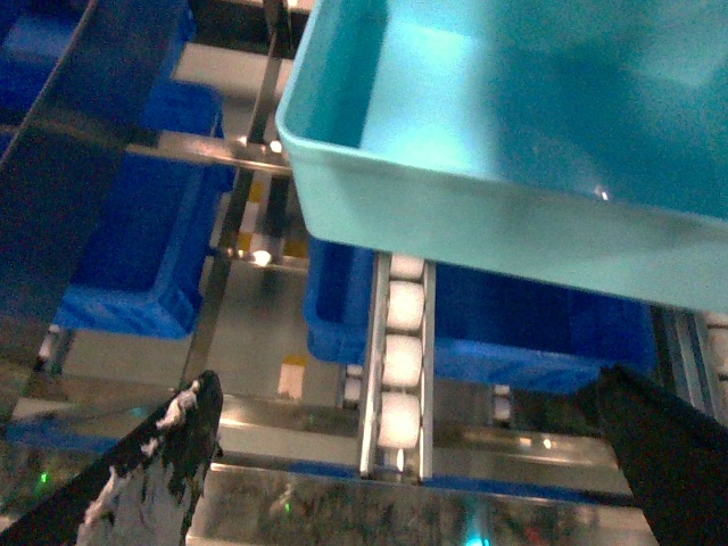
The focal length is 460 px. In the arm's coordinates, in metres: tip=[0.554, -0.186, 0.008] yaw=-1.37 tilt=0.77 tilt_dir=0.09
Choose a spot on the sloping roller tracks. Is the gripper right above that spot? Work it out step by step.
Sloping roller tracks: pixel (400, 381)
Going straight down, the gripper lands at: (359, 387)
Offset right in the image ≈ 0.025 m
Offset up in the image ≈ 0.002 m
Image right, in the arm's axes = (cos(yaw), sin(yaw)) = (cos(-1.37), sin(-1.37)) = (0.199, -0.980)
Image up, in the arm's axes = (-sin(yaw), cos(yaw)) = (0.980, 0.199)
Move = offset right × image right + offset up × image up = 0.025 × (0.199, -0.980) + 0.002 × (0.980, 0.199) = (0.007, -0.024) m
Goal = tip + move = (0.554, -0.186) + (0.007, -0.024) = (0.561, -0.210) m
Length of the move = √(0.007² + (-0.024)²) = 0.025 m
Lined up (within 0.02 m)? 0.025 ≥ 0.02, so no
